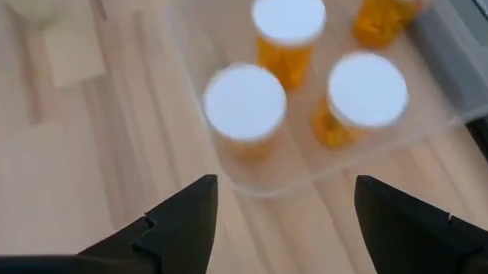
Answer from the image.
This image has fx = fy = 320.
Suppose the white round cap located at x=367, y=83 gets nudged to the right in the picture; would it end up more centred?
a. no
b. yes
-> a.
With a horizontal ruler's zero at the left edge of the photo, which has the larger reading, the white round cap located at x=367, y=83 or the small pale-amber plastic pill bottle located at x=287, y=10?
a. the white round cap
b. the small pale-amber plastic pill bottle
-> a.
